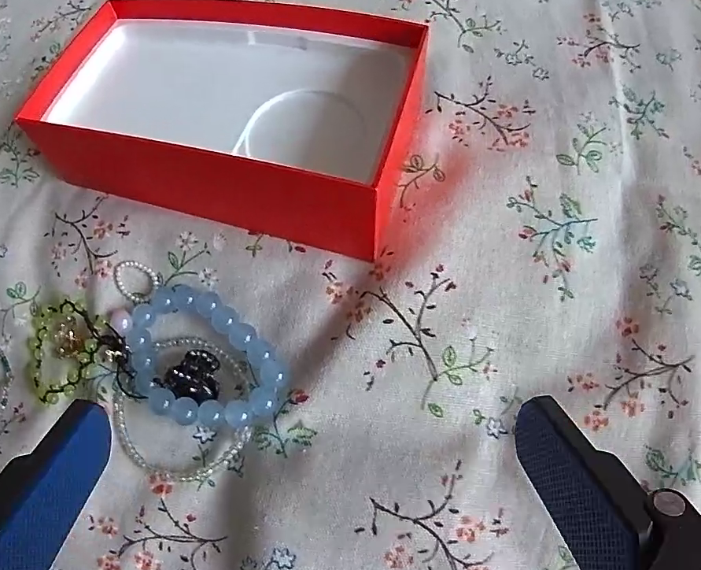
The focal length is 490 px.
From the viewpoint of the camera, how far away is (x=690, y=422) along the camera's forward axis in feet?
0.548

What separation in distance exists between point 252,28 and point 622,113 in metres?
0.204

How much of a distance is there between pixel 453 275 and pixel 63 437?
15.9 centimetres

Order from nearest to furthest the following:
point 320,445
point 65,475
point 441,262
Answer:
point 65,475 → point 320,445 → point 441,262

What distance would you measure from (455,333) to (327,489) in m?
0.080

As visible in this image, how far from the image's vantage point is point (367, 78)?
196mm

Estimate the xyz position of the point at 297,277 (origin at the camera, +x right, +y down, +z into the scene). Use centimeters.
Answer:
(-2.3, -0.3, 20.9)

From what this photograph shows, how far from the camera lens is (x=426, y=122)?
235 millimetres

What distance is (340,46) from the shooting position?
0.203 m

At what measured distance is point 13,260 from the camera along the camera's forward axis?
8.49 inches

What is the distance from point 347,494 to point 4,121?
0.985 feet

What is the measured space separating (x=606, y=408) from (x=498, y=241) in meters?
0.086

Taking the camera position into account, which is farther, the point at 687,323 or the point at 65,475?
the point at 687,323

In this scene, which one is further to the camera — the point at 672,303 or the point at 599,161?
the point at 599,161

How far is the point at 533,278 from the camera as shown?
0.199 metres

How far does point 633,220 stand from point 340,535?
0.636ft

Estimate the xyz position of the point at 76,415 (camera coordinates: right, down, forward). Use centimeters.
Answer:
(-5.9, 2.9, 9.1)

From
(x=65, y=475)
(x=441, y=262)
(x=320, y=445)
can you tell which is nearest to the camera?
(x=65, y=475)

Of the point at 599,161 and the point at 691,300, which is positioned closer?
the point at 691,300

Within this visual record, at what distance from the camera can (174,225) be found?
219 mm

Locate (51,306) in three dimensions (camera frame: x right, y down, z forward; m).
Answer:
(-0.148, 0.012, 0.209)

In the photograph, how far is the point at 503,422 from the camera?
185 millimetres

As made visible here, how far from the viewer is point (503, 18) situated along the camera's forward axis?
25.5cm
